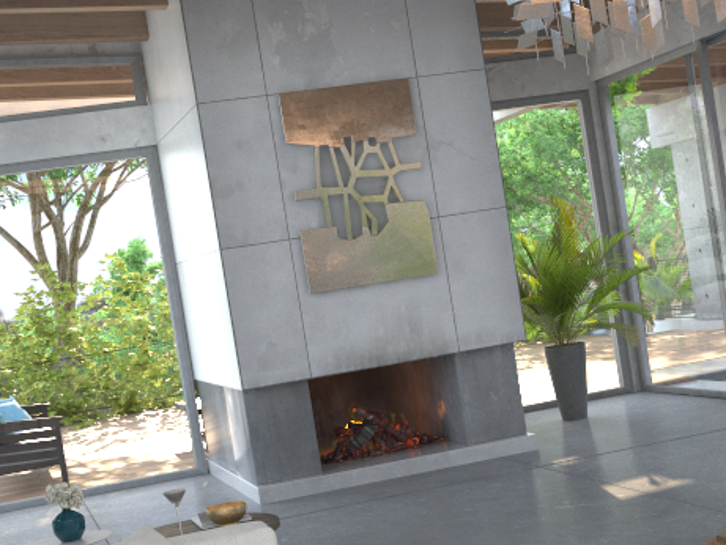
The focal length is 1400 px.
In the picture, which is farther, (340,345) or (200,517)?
(340,345)

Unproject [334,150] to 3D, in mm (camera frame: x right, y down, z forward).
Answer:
(-191, -818, 9416)

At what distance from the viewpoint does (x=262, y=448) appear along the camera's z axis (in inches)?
369

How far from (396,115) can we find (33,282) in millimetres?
3368

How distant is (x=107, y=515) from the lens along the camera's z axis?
385 inches

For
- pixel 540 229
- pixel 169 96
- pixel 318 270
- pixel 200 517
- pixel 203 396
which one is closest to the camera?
pixel 200 517

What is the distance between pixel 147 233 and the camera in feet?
36.8

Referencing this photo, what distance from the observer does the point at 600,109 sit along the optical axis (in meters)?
12.2

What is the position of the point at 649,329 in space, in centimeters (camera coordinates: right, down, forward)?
(245, 49, 1198)

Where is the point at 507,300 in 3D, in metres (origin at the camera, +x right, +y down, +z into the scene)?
(1.01, 0.19, 9.74)

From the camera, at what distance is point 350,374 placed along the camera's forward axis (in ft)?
38.0

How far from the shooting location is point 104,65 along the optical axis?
1119cm

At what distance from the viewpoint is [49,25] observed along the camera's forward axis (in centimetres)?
1052

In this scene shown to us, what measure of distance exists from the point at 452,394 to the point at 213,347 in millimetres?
1759

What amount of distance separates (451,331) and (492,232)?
29.6 inches

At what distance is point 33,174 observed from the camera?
11016 millimetres

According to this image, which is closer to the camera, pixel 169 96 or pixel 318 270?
pixel 318 270

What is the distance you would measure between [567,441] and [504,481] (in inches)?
54.6

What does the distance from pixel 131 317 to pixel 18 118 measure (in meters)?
1.79

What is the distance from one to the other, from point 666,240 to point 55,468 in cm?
526

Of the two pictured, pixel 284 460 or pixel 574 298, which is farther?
pixel 574 298

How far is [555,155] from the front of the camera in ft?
40.0

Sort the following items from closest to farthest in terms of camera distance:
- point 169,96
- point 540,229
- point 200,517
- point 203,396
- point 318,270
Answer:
point 200,517
point 318,270
point 169,96
point 203,396
point 540,229
